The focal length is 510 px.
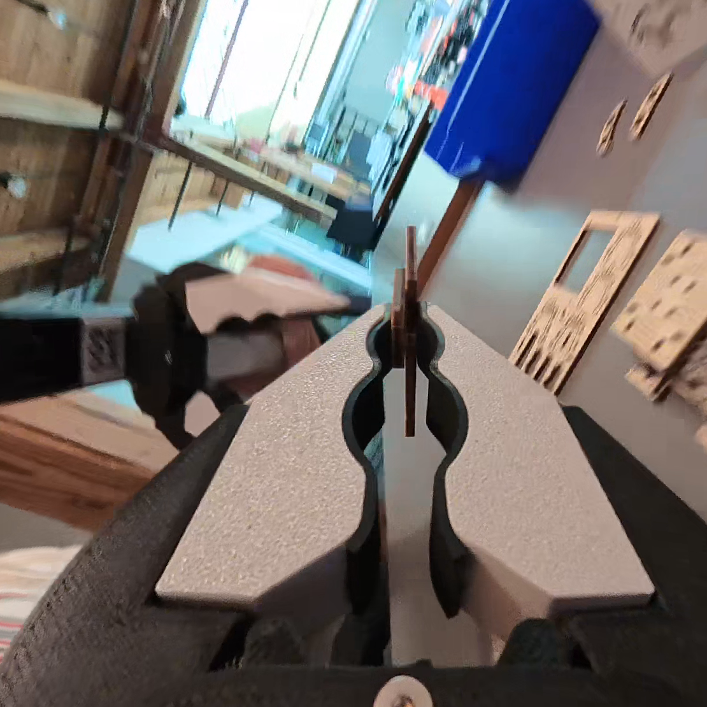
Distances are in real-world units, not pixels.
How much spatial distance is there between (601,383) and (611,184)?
0.562 ft

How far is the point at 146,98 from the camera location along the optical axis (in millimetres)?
5082

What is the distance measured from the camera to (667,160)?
0.294 metres

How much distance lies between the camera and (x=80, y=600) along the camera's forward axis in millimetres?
67

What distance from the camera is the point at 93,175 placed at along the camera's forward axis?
17.232ft

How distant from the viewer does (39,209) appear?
4.986 metres

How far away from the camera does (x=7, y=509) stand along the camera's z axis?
3.308 m

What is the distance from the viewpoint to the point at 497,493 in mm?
75

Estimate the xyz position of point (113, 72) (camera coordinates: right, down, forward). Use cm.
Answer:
(-200.3, -240.4, 461.6)

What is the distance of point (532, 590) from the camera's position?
6.2 cm

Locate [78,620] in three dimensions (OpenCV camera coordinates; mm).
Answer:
(-32, 32, 64)

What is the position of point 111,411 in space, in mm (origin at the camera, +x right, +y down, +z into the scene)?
(-456, 110, 1041)

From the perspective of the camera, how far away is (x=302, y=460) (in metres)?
0.084
